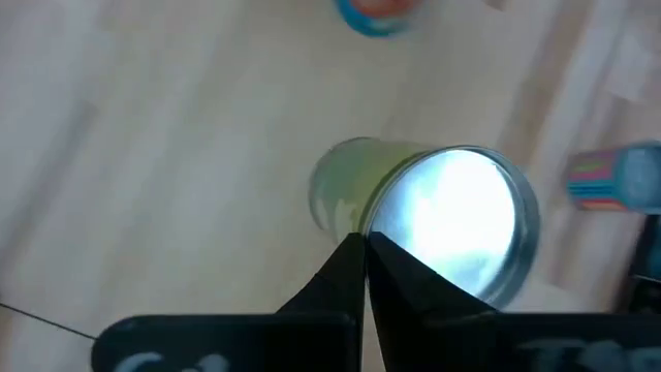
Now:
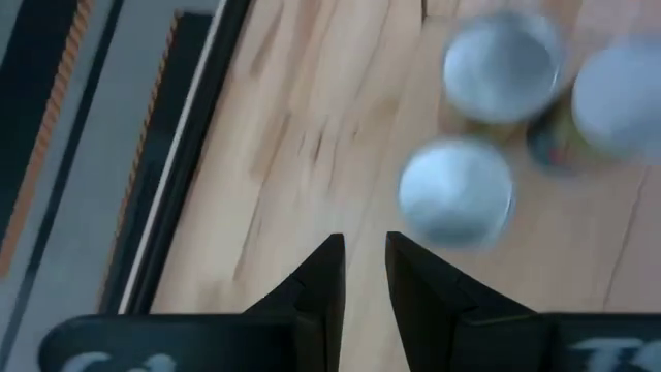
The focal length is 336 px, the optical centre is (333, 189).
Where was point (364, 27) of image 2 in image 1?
out of view
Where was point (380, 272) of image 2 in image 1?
[148, 105]
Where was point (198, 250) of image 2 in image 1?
out of view
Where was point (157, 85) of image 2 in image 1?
out of view
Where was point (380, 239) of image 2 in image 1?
[165, 85]
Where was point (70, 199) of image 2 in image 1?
out of view
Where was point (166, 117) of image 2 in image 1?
out of view
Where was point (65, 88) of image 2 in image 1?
out of view
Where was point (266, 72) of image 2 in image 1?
out of view
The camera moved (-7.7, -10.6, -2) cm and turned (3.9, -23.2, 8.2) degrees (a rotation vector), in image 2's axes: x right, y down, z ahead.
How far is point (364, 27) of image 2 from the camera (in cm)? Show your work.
Match in image 1: out of view, so can't triangulate
Depth ≈ 37.2 cm
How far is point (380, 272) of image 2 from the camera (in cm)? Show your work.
Match in image 1: (148, 105)
Lens distortion: small
With the camera's turn undone = (148, 105) rotated by (-3.9, 23.2, -8.2) degrees = (294, 152)
Parallax in y = 152 - 272 = -120 px
Pixels from centre = 152 - 189 = -37 px
Depth = (focal length · move down - pixels from centre · move ahead) / parallax = (336 · (-10.6) - (-37) · (-2)) / (-120) = (-3561.6 - 74) / (-120) = -3635.6 / (-120) = 30.3 cm
